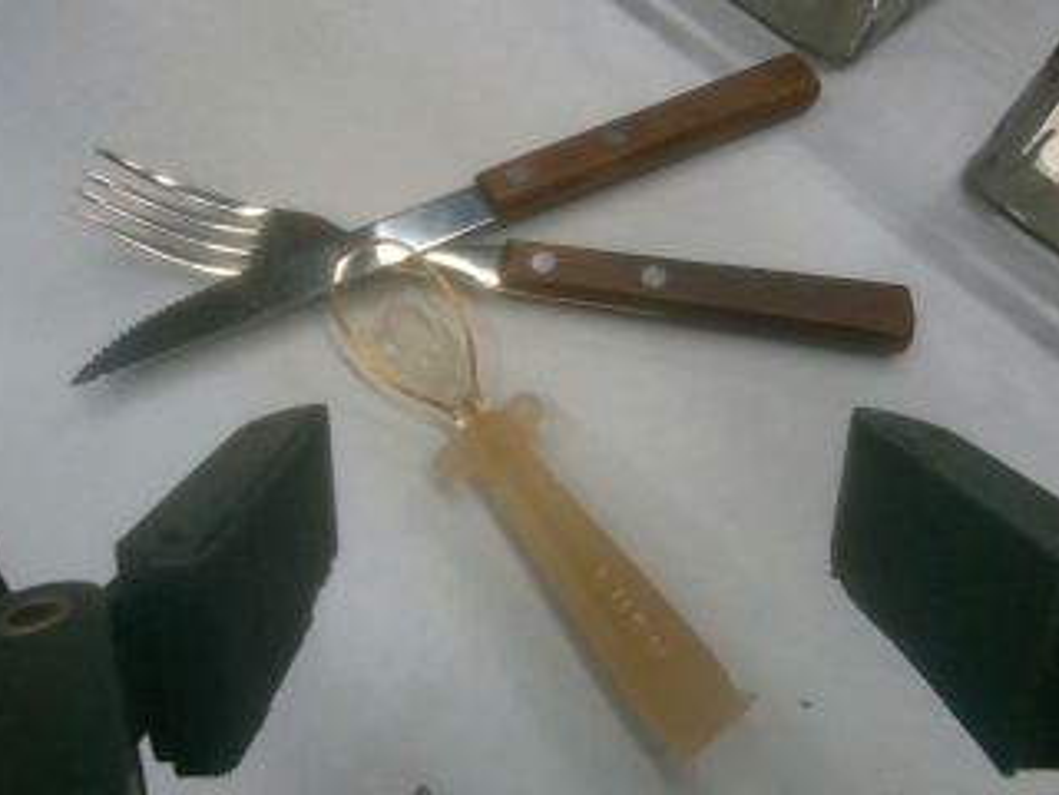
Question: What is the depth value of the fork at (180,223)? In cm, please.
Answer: 19.3 cm

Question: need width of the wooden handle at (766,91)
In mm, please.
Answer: 16 mm

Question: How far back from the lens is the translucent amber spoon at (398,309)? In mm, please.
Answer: 179 mm

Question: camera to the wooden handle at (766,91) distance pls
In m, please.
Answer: 0.192 m

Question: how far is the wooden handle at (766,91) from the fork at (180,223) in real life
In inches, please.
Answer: 6.4 in

